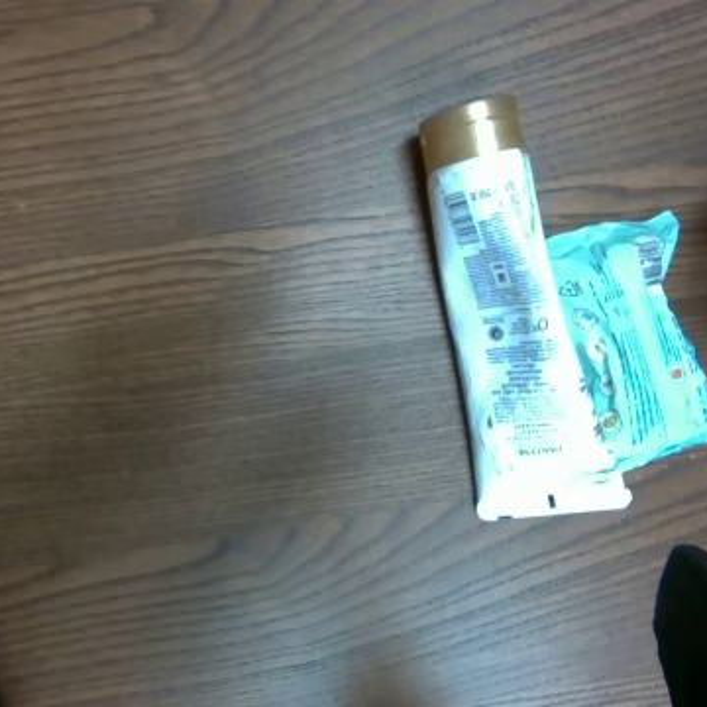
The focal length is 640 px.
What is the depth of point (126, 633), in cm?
35.4
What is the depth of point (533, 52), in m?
0.335
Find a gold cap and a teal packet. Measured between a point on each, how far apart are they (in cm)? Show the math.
Gold cap: pixel (470, 130), depth ~ 29.5 cm
Teal packet: pixel (656, 409), depth ~ 32.0 cm
Difference across the image ~ 16.6 cm
Depth difference = 32.0 - 29.5 = 2.5 cm
Straight-line distance = sqrt(difference across the image**2 + depth difference**2) = sqrt(16.6**2 + 2.5**2) = 16.8 cm
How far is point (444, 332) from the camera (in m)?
0.345
